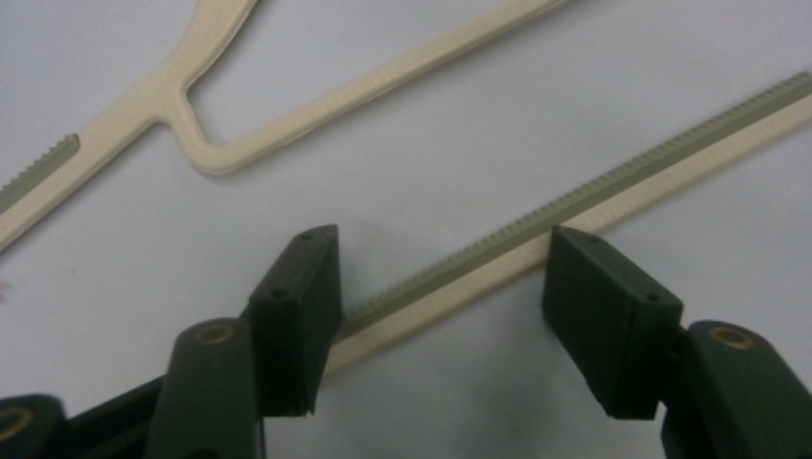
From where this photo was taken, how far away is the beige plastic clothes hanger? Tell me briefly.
11.4 cm or so.

